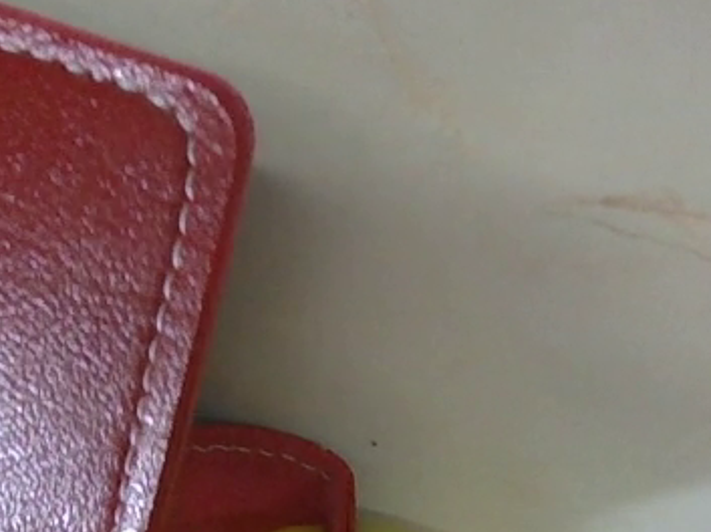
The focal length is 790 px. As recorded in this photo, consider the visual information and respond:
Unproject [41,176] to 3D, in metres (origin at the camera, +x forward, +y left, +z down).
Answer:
(0.072, 0.029, -0.008)

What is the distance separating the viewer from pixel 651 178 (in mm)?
79

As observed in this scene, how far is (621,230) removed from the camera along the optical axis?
0.266 ft

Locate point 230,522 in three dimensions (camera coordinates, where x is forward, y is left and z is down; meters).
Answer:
(0.089, 0.014, 0.029)

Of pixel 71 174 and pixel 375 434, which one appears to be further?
pixel 375 434

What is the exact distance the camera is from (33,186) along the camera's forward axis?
72mm

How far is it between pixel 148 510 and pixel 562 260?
0.049m

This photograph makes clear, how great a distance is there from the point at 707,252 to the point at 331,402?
0.043 meters

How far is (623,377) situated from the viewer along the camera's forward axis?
0.285 ft

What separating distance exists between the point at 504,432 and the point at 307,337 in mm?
25

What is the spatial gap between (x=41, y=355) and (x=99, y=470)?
13mm

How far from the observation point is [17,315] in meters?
0.075

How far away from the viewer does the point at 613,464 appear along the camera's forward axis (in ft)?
0.297

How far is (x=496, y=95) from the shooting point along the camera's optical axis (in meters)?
0.077

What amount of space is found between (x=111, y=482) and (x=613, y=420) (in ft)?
0.178

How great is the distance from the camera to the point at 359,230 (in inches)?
3.27

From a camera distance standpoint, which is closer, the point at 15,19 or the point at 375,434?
the point at 15,19

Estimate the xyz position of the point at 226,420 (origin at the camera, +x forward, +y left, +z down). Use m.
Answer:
(0.092, 0.015, 0.018)

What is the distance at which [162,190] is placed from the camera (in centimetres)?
7.0
